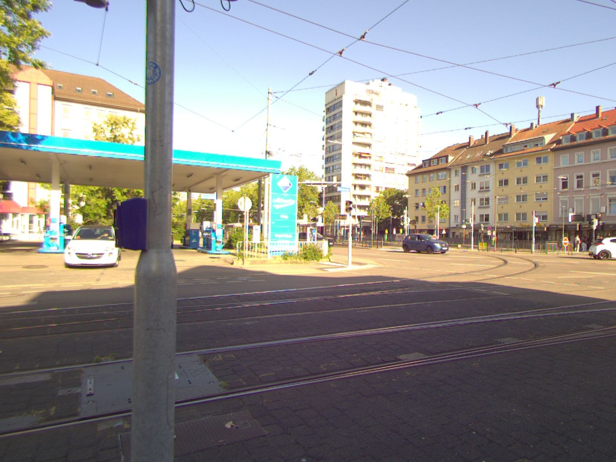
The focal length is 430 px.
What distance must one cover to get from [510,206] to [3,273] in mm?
68263

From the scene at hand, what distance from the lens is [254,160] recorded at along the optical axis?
23790 millimetres

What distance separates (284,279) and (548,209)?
61.1 m

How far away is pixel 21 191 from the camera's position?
5053cm

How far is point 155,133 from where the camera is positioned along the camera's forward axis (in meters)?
1.59

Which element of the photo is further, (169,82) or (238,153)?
(238,153)

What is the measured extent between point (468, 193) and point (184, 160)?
6395 cm

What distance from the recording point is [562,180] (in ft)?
203

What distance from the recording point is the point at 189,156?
22.3 m

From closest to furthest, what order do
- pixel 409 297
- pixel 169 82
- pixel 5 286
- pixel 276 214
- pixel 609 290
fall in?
1. pixel 169 82
2. pixel 409 297
3. pixel 609 290
4. pixel 5 286
5. pixel 276 214

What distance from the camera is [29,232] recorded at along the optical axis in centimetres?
4332

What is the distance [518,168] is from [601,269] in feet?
184

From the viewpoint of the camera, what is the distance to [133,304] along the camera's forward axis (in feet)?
25.8

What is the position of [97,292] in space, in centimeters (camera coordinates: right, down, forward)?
(-464, 131, 984)

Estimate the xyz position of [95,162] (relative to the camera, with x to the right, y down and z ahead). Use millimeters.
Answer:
(-11450, -3576, 23997)

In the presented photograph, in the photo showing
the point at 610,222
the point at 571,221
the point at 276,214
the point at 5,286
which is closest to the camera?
the point at 5,286

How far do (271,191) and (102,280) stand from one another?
28.8 ft

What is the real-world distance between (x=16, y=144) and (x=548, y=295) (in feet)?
68.9

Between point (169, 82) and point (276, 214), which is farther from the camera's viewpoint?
point (276, 214)

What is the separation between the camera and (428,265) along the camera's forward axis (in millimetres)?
17603

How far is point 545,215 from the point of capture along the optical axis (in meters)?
61.6

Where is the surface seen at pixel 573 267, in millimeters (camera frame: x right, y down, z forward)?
(10661, 1413, 16300)
